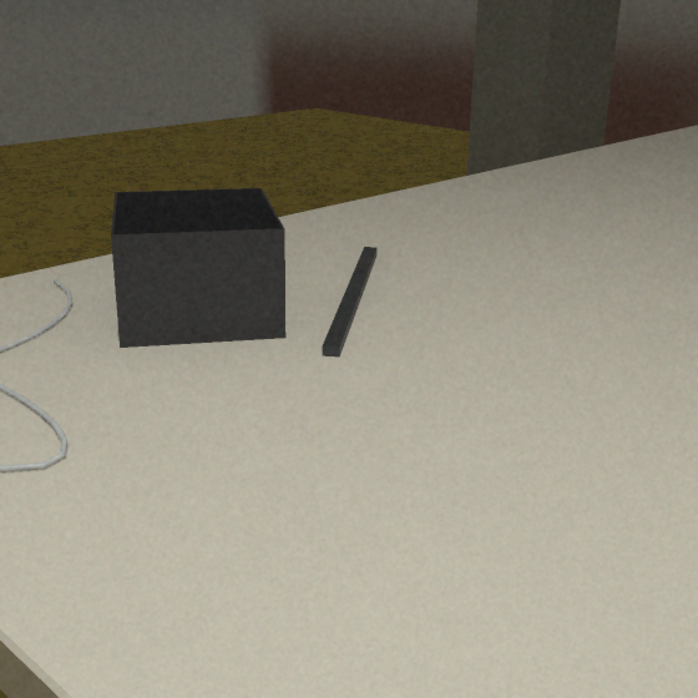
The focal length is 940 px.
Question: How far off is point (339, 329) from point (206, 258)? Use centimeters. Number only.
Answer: 9.6

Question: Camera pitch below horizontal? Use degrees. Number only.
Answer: 22

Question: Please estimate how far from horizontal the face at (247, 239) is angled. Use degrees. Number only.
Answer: 90

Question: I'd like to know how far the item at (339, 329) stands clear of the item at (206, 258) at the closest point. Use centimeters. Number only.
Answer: 2.8

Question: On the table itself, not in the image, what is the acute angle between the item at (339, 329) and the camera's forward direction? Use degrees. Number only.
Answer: 7

